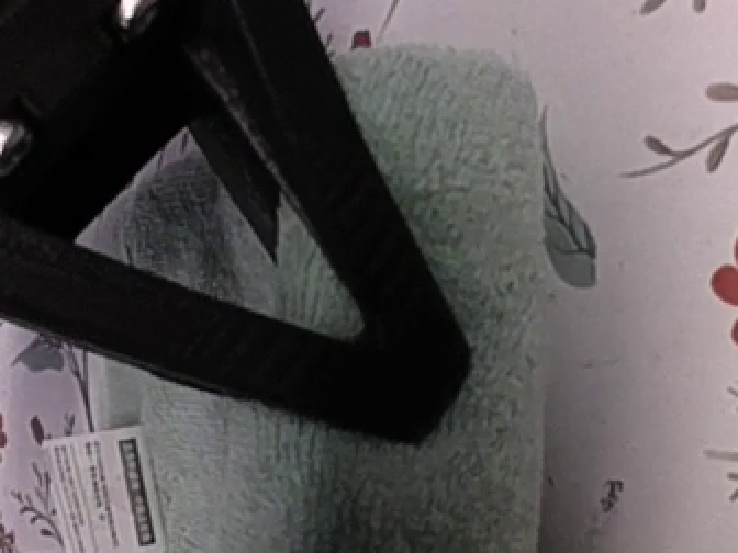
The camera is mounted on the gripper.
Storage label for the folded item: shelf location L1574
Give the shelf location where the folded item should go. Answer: L1574
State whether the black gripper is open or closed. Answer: Closed
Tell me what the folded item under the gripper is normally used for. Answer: Drying or wiping things
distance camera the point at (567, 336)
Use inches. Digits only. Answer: 4.8
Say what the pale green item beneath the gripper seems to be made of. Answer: Soft terry fabric
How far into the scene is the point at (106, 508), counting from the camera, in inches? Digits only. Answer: 7.0
